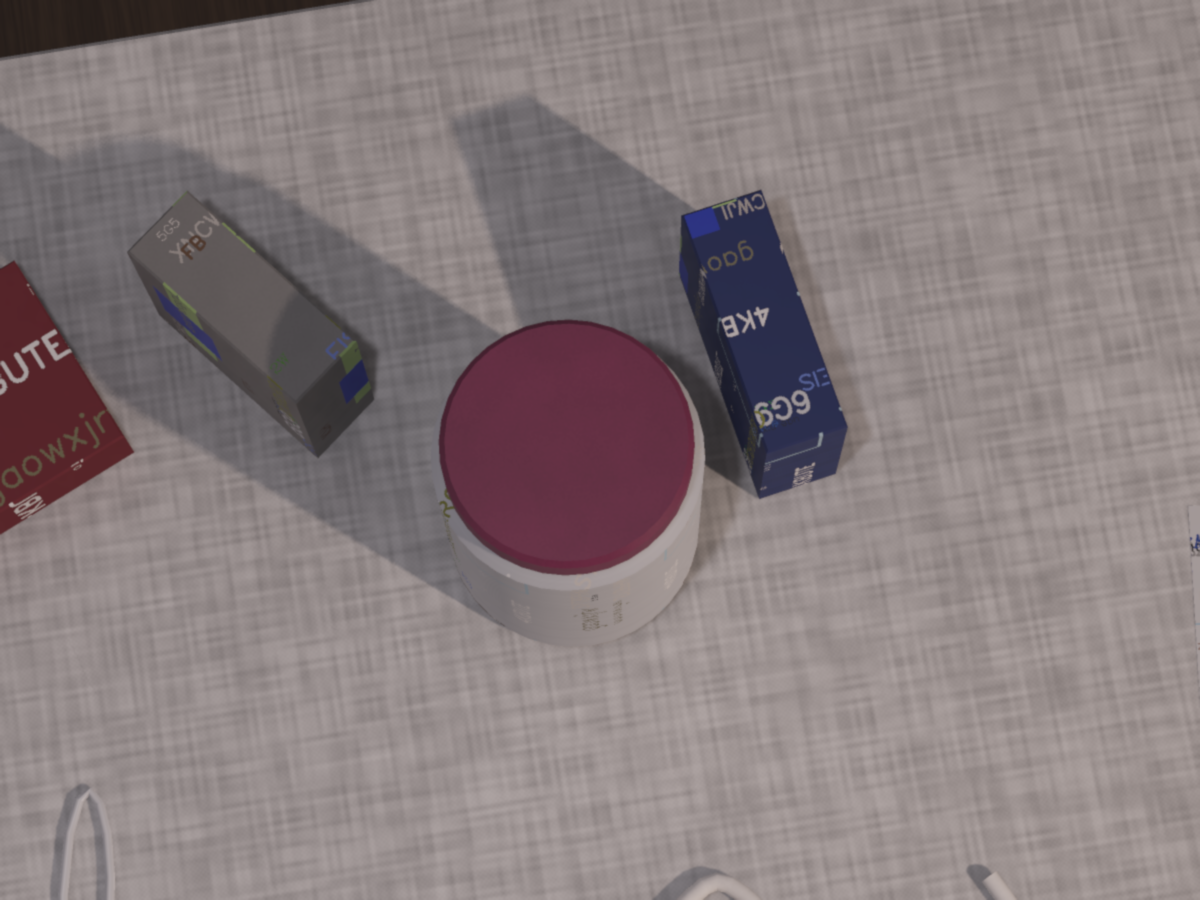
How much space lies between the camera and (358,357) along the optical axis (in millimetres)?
1131

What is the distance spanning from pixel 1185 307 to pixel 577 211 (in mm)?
224

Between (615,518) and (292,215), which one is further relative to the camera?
(292,215)

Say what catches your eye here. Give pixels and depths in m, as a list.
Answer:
- jar (569, 481): 1.051 m

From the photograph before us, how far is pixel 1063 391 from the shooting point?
46.81 inches

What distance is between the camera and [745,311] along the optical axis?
112.3cm

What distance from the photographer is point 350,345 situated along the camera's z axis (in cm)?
111.3

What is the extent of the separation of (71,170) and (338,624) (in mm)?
198

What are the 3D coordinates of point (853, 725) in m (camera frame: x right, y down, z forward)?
(0.089, 0.097, 1.162)

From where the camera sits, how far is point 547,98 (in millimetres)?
1217

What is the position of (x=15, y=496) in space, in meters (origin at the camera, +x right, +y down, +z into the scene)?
(-0.205, 0.016, 1.158)

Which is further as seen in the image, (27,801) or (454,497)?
(27,801)

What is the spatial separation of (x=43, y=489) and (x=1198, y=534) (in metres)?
0.410

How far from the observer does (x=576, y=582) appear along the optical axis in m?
1.062

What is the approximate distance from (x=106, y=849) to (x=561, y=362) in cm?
24.8

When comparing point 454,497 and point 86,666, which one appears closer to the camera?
point 454,497

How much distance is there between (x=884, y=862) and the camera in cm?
115.0

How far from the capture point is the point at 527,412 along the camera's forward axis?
105.7 cm
